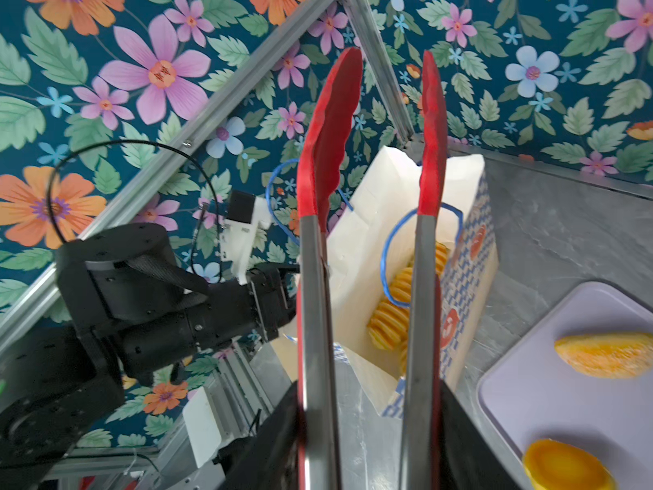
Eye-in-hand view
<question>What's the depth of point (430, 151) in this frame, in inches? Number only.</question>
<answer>3.9</answer>
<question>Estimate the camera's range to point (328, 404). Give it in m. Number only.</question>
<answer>0.075</answer>
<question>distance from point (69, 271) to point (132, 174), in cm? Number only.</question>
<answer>34.3</answer>
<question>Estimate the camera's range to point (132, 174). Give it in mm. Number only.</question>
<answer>510</answer>
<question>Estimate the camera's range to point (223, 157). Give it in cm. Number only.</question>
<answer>58.0</answer>
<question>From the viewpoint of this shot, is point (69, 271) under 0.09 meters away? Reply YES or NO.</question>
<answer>NO.</answer>
